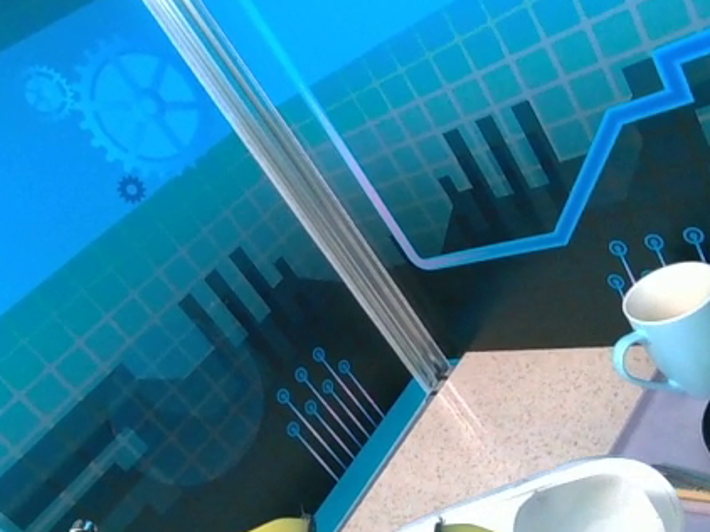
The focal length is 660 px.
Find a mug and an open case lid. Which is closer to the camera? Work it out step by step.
Mug: pixel (685, 330), depth ~ 54.8 cm
Open case lid: pixel (594, 519), depth ~ 11.5 cm
Compare the depths: 11.5 < 54.8
Closer: open case lid
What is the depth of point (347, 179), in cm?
80.8
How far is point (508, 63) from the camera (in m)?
0.585
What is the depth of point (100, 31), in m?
0.698
